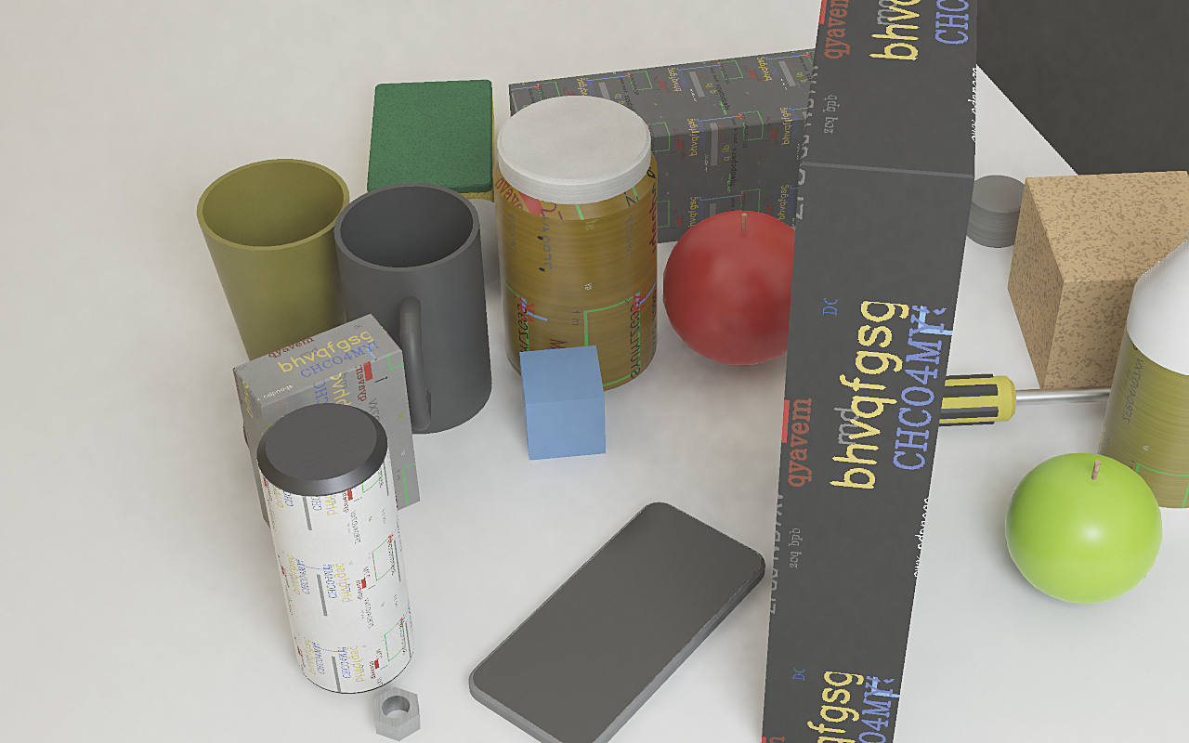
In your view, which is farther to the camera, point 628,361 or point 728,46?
point 728,46

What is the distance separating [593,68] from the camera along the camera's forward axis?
118.9 centimetres

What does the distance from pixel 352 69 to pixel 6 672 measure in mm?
505

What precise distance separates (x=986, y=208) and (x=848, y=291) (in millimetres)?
437

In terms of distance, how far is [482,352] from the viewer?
933mm

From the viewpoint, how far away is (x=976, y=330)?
990 millimetres

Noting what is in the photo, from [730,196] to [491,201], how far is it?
136mm

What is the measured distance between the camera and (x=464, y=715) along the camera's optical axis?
807 mm

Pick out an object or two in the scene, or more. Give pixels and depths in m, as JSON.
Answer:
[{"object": "jar", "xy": [579, 233], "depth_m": 0.880}, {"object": "sponge", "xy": [434, 136], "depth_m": 1.074}]

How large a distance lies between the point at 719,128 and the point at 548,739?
374 millimetres

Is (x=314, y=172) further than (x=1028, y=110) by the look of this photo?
No

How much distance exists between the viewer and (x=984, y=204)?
102.8cm

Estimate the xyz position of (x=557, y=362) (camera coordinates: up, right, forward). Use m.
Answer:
(0.004, -0.018, 0.920)

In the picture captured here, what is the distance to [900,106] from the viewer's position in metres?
0.606

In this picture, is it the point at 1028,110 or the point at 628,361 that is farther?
the point at 1028,110

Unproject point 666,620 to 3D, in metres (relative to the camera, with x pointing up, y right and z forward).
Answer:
(-0.113, 0.033, 0.834)

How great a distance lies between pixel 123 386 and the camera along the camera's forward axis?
38.22 inches

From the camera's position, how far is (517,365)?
95.9 cm
